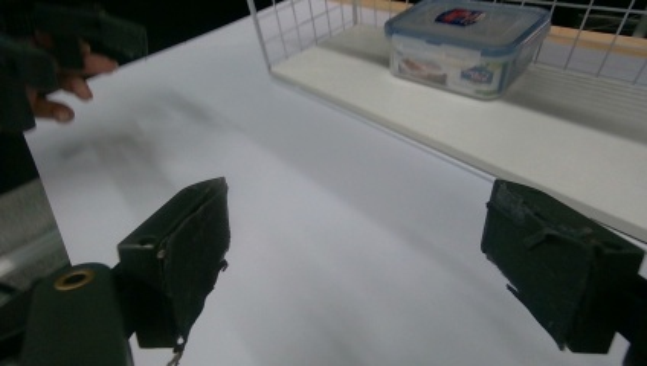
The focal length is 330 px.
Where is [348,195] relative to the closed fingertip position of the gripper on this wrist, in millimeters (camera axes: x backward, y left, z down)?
(-140, -11, 4)

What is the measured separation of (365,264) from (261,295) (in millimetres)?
67

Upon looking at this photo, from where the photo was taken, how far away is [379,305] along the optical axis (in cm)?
18.8

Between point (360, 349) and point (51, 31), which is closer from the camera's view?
point (360, 349)

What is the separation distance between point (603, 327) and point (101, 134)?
0.44 m

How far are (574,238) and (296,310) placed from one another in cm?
15.7

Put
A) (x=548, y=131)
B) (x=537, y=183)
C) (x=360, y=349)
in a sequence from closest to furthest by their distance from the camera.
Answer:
(x=360, y=349) < (x=537, y=183) < (x=548, y=131)

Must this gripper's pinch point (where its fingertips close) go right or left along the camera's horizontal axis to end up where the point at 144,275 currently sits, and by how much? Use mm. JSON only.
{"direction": "left", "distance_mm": 43}

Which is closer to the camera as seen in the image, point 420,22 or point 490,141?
point 490,141

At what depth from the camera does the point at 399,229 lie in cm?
22.4

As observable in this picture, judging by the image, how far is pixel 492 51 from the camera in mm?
251

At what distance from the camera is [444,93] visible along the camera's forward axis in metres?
0.31

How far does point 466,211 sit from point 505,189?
0.15 meters

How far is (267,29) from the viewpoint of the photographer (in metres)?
0.54

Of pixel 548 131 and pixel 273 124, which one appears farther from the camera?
pixel 273 124

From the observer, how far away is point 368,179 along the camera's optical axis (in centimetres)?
26.2

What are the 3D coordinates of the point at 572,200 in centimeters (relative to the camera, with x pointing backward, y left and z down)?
(-20.5, -15.6, 1.1)

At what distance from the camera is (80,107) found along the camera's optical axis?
429 millimetres

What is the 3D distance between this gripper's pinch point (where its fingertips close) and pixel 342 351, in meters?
0.10

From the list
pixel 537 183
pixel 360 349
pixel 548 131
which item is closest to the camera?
pixel 360 349

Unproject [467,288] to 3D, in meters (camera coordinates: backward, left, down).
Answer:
(-0.188, -0.082, 0.061)

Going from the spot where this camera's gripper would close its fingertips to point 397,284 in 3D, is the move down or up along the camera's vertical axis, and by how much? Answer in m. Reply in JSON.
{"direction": "down", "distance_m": 0.054}

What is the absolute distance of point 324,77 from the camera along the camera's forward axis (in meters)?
0.36

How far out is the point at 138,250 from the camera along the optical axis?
0.202ft

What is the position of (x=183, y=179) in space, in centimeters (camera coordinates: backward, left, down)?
(-29.4, 12.3, -0.3)

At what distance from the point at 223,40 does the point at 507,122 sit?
444 mm

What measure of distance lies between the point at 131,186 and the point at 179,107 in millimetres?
131
